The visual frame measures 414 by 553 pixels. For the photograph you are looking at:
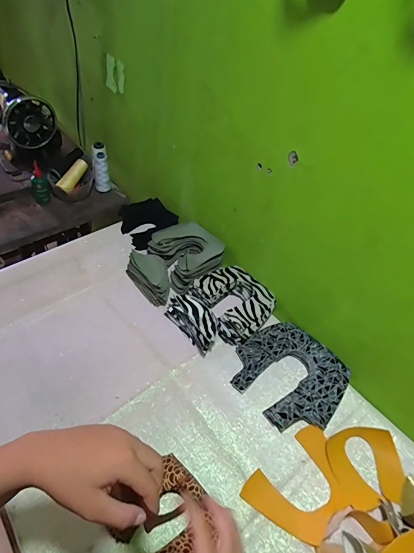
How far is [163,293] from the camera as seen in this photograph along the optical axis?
29.86 inches

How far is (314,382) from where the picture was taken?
0.69m

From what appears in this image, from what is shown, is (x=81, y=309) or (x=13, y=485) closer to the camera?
(x=13, y=485)

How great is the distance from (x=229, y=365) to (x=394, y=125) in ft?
1.55

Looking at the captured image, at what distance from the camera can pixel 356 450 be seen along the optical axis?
2.071ft

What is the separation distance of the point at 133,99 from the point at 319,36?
58.1 cm

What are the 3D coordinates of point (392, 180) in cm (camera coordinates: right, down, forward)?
(24.8, -13.1, 50.9)

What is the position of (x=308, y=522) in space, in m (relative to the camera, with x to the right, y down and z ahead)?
(0.147, 0.362, 0.547)

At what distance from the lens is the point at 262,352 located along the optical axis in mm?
723

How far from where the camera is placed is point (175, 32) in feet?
2.38

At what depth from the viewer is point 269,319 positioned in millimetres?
802

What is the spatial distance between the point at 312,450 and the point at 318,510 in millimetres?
88

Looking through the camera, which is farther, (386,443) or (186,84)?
(186,84)

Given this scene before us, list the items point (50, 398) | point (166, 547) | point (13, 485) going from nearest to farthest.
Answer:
point (13, 485), point (166, 547), point (50, 398)

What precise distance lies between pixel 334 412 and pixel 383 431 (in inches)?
3.13

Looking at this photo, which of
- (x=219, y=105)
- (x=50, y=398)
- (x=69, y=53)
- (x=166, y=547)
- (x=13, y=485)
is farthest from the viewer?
(x=69, y=53)

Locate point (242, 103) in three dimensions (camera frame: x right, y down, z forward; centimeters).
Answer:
(6.2, -31.4, 65.3)

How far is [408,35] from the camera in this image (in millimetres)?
430

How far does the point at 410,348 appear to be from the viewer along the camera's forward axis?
606 mm

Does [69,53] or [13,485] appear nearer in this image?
[13,485]

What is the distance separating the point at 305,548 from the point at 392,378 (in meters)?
0.30

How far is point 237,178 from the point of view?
2.399 ft

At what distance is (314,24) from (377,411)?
2.127 feet
